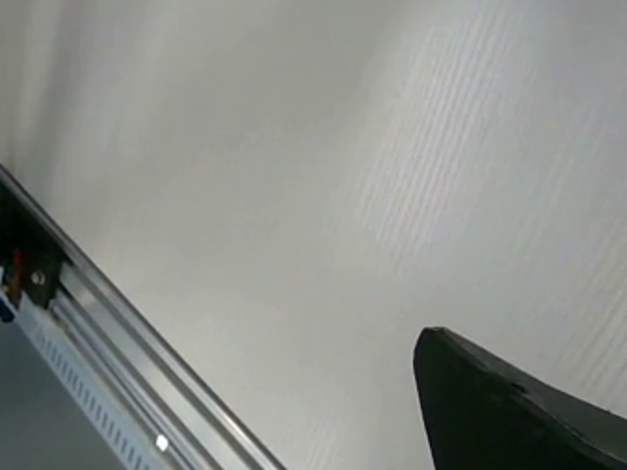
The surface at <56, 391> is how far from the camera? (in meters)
The depth of the surface at <56, 391> is 0.676 meters.
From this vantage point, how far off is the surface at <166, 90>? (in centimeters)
From where the picture was taken, the surface at <166, 90> is about 52.4 centimeters away.
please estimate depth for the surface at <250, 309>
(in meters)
The surface at <250, 309> lies at roughly 0.483 meters from the camera.
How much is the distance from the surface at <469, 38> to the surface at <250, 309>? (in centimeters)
The surface at <469, 38> and the surface at <250, 309> are 22.1 centimeters apart.
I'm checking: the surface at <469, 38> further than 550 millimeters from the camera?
No
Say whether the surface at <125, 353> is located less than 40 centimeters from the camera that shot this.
No
